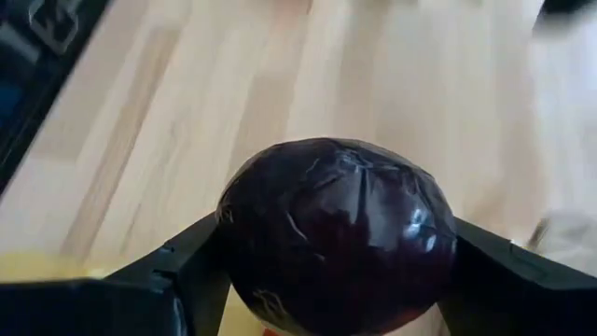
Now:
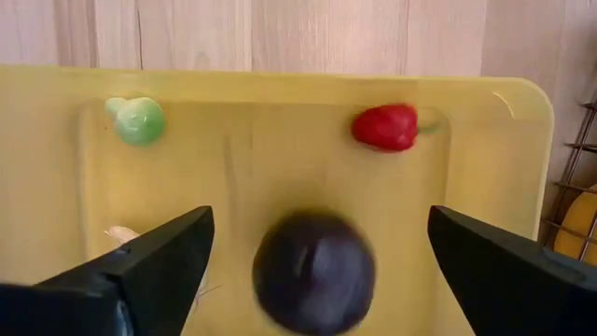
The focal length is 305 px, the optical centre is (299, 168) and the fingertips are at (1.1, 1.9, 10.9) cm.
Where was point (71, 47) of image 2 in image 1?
[75, 241]
